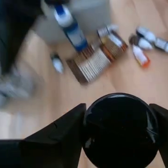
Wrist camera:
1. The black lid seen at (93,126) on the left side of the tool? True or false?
True
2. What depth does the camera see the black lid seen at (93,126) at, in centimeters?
Approximately 8.4 centimeters
